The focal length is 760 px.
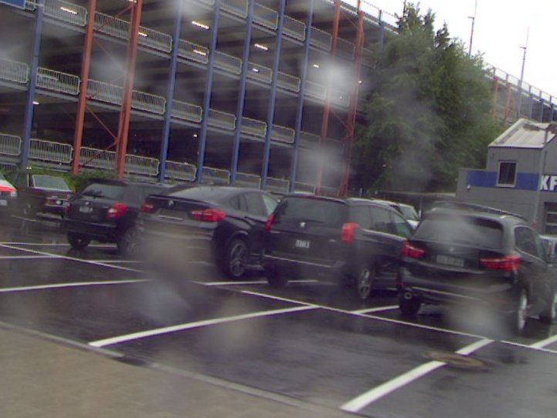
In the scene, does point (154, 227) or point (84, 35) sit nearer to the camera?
point (154, 227)

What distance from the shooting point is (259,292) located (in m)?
11.5

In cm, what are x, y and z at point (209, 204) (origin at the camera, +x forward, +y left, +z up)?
(1273, 116, 7)

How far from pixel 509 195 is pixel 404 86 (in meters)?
8.84

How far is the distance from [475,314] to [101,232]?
7.13 m

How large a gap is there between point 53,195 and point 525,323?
55.7ft

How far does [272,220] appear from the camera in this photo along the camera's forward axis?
12750 mm

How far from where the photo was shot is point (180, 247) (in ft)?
42.1

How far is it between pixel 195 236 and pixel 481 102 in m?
43.8

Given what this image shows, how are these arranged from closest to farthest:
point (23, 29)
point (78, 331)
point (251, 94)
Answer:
point (78, 331), point (23, 29), point (251, 94)

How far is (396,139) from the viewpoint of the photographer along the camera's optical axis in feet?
154

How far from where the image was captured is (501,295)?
1023 cm

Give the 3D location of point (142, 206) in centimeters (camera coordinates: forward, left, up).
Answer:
(1339, 240, 4)

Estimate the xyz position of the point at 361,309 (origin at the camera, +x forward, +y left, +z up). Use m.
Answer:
(12.26, -1.35, -1.56)

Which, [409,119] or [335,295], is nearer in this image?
[335,295]

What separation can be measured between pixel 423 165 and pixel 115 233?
36004mm

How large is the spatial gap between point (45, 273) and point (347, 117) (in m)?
41.0

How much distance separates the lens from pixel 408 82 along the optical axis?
46539 millimetres

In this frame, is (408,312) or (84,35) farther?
(84,35)

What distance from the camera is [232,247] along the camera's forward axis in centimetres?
1310

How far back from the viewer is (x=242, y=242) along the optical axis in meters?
13.5

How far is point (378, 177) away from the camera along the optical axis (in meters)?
49.6

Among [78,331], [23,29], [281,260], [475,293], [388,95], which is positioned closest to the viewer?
[78,331]
